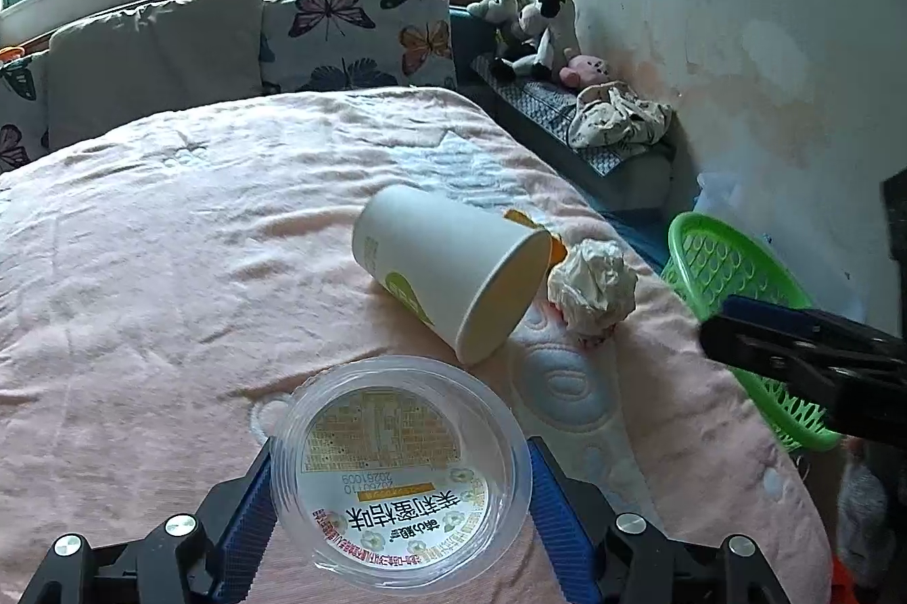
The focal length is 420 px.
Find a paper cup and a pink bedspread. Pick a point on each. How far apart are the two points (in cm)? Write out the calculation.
Paper cup: pixel (469, 269), depth: about 16.8 cm
Pink bedspread: pixel (175, 275), depth: about 22.1 cm
Difference in the image plane: about 16.3 cm
Depth difference = 22.1 - 16.8 = 5.3 cm
Distance = sqrt(difference in the image plane^2 + depth difference^2) = sqrt(16.3^2 + 5.3^2) = 17.1 cm
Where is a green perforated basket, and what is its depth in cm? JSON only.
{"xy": [713, 263], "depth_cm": 37.6}
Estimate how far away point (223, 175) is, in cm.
29.3
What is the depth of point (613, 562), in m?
0.066
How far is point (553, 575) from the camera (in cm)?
14.3
